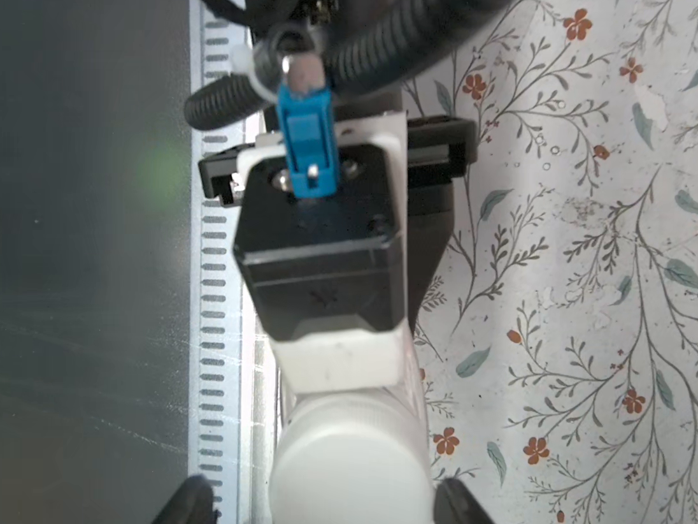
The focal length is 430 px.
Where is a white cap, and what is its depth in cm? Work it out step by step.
Location: (351, 494)
Edges: (268, 494), (429, 478)
Size in pixels = √((429 − 268)² + (494 − 478)²) = 162 px
Actual size ≈ 3.7 cm
Depth = focal length × actual size ÷ size in pixels = 430 × 3.7 ÷ 162 = 9.8 cm
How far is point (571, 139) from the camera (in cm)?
29.6
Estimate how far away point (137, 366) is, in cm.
33.2
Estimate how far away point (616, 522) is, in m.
0.304
